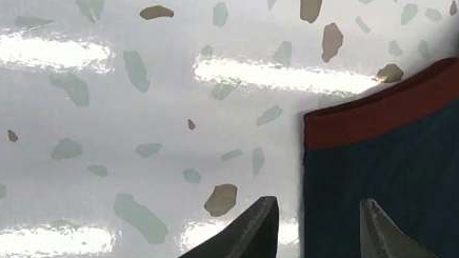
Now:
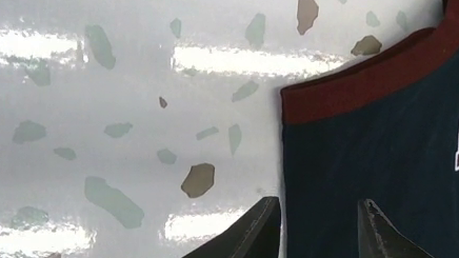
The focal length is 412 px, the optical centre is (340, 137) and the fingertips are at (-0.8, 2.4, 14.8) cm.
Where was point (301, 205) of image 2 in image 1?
[319, 229]
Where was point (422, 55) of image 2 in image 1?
[443, 85]
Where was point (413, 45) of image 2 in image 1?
[434, 75]
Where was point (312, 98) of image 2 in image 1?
[333, 124]
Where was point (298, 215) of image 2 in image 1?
[316, 239]
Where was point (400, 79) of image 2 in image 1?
[421, 108]
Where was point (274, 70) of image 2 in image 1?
[298, 95]
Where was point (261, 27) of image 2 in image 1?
[287, 55]
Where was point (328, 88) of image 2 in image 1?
[350, 115]
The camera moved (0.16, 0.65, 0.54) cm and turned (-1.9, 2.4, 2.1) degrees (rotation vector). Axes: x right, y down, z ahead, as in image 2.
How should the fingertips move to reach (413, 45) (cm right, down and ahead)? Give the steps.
Same point in image 1: (434, 75)
Lens distortion: small, but the point shifts too little to triangulate reliably
Estimated depth ~ 22.1 cm
Right of the camera = (x - centre x) * depth / focal length = (413 - 340) * 22.1 / 412 = 3.9 cm
Down from the camera = (y - centre y) * depth / focal length = (45 - 137) * 22.1 / 412 = -4.9 cm
From the fingertips = (right, down, depth) - fingertips = (3.9, -4.9, 22.1) - (-0.8, 2.4, 14.8) = (4.7, -7.3, 7.3) cm
Between the fingers? no
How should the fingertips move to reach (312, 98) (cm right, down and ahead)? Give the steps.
Same point in image 1: (333, 124)
Lens distortion: small
Without the rotation = (333, 124) rotated by (1.9, -2.4, -2.1) degrees = (315, 111)
Disparity in y = 111 - 98 = 13 px
Pixels from centre = 111 - 137 = -26 px
Depth = (focal length * move down - pixels from centre * move ahead) / disparity = (412 * 0.65 - (-26) * 0.54) / 13 = (267.8 - (-14.04)) / 13 = 281.84 / 13 = 21.7 cm
Right of the camera = (x - centre x) * depth / focal length = (312 - 340) * 21.7 / 412 = -1.5 cm
Down from the camera = (y - centre y) * depth / focal length = (98 - 137) * 21.7 / 412 = -2.1 cm
From the fingertips = (right, down, depth) - fingertips = (-1.5, -2.1, 21.7) - (-0.8, 2.4, 14.8) = (-0.7, -4.5, 6.9) cm
Between the fingers? no
